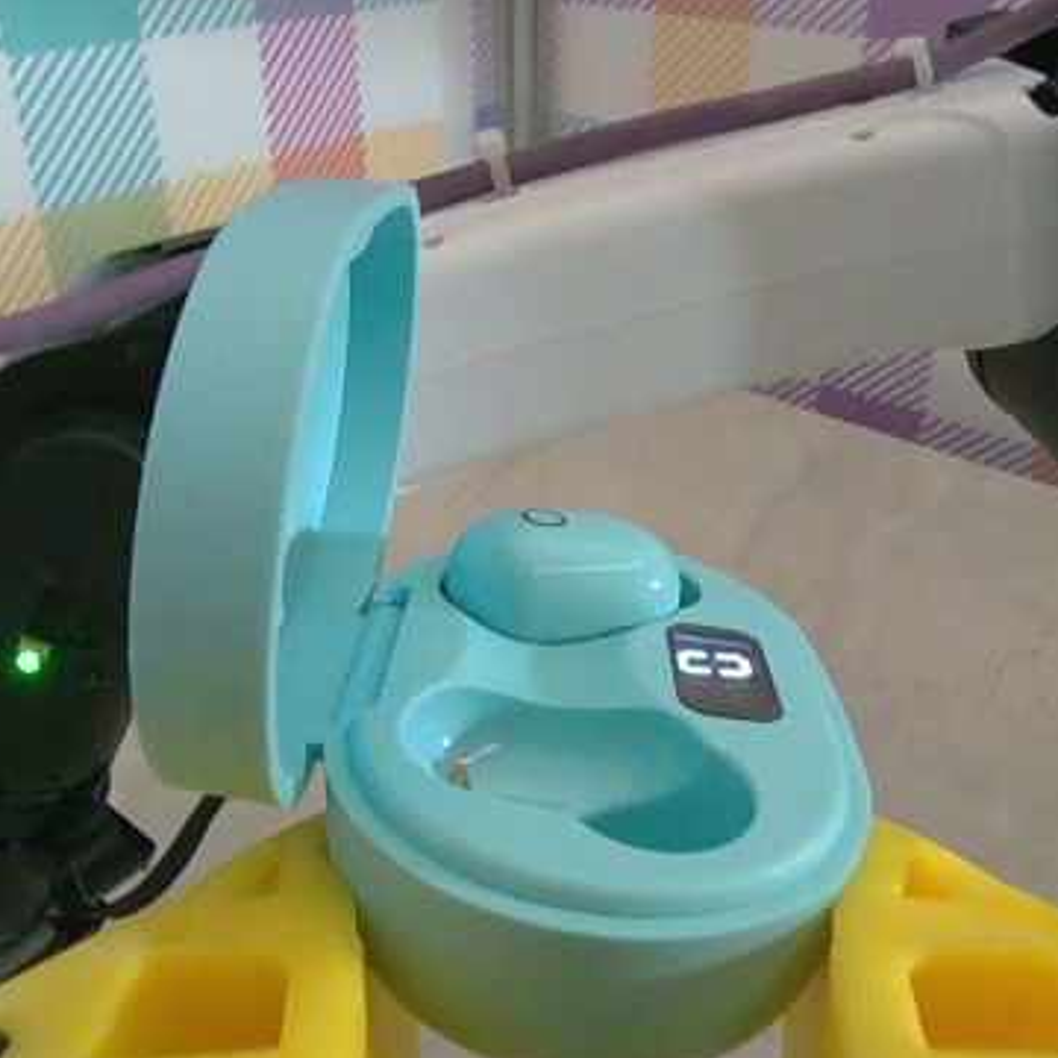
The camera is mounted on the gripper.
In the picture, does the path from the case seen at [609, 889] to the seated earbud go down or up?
up
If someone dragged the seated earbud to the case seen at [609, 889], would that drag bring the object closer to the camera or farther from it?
closer
